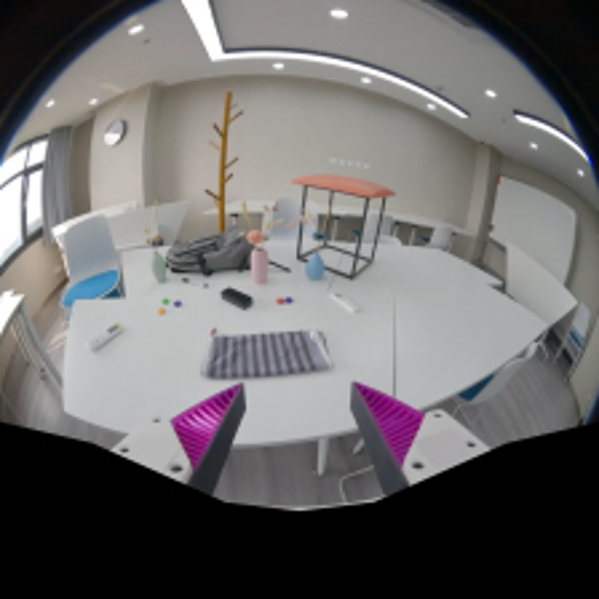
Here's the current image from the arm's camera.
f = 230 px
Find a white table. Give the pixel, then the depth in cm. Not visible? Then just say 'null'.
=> (x=402, y=335), 79.6 cm
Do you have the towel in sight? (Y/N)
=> Y
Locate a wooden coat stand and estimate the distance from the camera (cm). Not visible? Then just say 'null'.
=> (x=223, y=156), 129.6 cm
